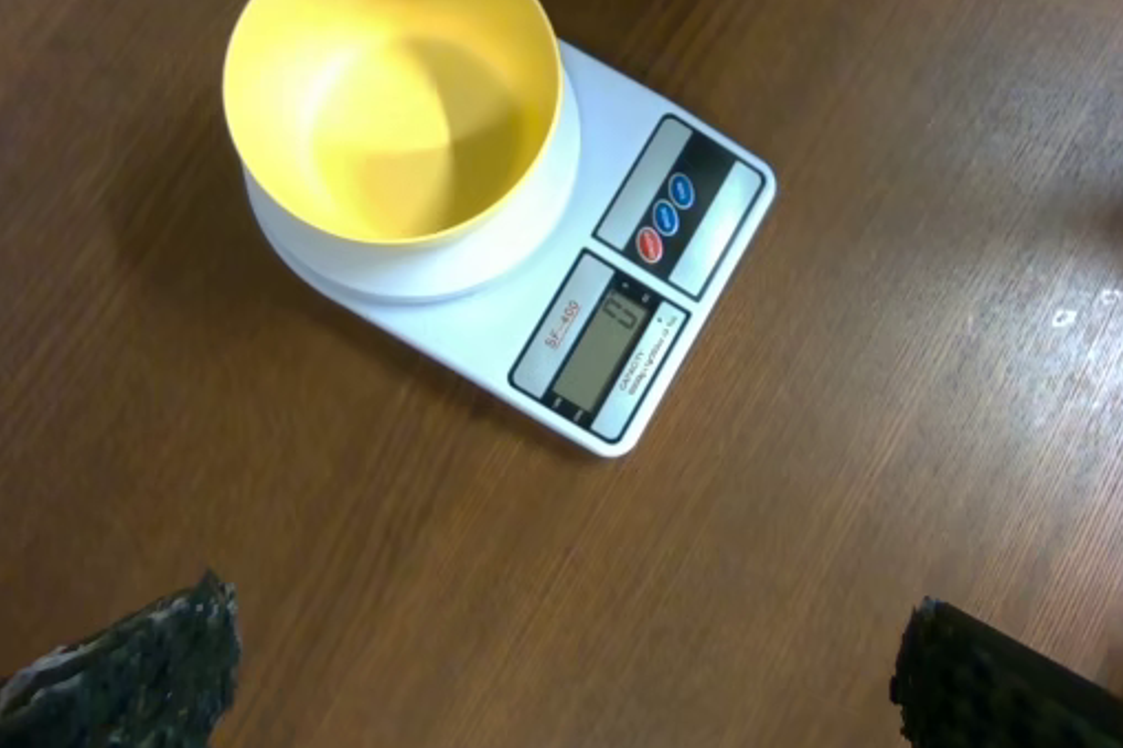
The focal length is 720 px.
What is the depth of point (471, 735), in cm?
30.7
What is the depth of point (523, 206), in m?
0.30
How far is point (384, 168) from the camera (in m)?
0.29
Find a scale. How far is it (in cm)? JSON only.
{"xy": [561, 316], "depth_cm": 30.9}
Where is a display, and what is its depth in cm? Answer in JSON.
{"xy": [618, 321], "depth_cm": 31.2}
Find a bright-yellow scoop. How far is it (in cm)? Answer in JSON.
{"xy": [393, 78], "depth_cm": 29.9}
